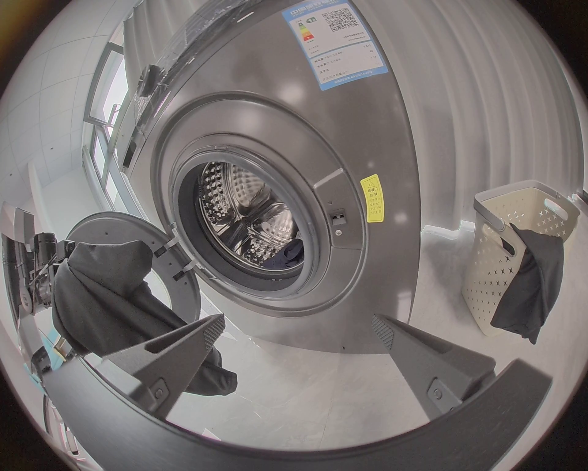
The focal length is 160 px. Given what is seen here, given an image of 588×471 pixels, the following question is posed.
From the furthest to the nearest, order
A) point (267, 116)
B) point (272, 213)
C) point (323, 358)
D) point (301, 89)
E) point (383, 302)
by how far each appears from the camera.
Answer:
point (272, 213) > point (323, 358) > point (383, 302) > point (267, 116) > point (301, 89)

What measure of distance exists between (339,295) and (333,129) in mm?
255

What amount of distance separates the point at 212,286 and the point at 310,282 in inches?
12.07

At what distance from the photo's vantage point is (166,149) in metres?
0.218

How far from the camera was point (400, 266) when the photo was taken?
188mm

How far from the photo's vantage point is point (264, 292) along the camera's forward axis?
347 millimetres

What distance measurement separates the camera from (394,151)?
0.407 feet

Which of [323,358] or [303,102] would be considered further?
[323,358]

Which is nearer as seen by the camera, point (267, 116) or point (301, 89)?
point (301, 89)

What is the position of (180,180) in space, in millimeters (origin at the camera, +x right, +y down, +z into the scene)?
(-205, -99, 240)

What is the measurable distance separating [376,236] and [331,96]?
0.156 metres

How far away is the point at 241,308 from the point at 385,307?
1.239 feet

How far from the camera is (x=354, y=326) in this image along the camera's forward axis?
297 mm

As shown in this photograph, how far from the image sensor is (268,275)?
1.309 ft

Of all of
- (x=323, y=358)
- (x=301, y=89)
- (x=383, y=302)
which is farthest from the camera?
(x=323, y=358)

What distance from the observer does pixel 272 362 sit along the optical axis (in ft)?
1.414

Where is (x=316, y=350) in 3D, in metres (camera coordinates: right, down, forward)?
(0.070, 0.361, 0.431)

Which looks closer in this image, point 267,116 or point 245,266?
point 267,116

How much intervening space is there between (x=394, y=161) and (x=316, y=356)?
53.1 cm

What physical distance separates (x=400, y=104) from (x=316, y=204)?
0.140m

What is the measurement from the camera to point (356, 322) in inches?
11.29

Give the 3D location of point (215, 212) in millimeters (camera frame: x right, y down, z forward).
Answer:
(-293, -85, 554)

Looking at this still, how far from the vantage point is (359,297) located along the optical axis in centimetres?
24.4
